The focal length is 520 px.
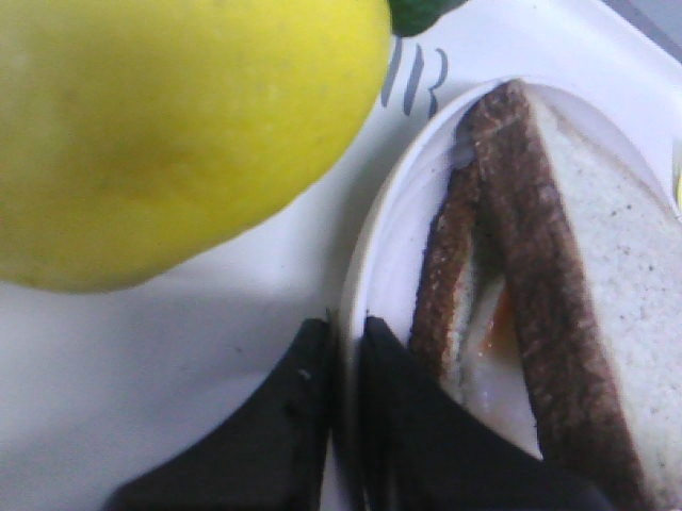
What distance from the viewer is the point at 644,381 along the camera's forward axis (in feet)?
0.439

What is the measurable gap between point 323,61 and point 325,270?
77 millimetres

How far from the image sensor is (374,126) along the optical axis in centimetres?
17.3

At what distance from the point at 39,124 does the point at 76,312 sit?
5.5 centimetres

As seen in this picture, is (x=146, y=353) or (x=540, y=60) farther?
(x=540, y=60)

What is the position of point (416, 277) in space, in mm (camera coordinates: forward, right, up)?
(152, 22, -13)

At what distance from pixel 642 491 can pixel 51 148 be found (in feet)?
0.418

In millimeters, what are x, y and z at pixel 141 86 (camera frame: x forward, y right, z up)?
(68, -26, 19)

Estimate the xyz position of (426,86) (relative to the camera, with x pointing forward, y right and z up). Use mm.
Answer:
(193, 31, 53)

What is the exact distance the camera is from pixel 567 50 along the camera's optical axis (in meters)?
0.261

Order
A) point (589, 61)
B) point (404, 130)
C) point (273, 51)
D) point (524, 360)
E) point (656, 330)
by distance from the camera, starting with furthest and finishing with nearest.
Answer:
1. point (589, 61)
2. point (404, 130)
3. point (656, 330)
4. point (524, 360)
5. point (273, 51)

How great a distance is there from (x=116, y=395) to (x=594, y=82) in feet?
0.878

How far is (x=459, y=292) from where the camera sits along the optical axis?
0.489ft

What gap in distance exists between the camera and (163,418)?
11.6 centimetres

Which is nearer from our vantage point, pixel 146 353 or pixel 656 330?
pixel 146 353

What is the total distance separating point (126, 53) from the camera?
0.067 meters

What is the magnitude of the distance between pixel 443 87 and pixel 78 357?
15.3 cm

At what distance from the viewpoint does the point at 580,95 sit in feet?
0.589

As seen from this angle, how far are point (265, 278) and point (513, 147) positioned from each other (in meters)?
0.077

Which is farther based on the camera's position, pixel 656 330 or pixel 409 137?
pixel 409 137

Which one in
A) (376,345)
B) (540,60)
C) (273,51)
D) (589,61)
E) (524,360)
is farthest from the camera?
(589,61)

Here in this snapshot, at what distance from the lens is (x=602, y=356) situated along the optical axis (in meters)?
0.120

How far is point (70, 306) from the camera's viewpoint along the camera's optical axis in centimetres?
10.8
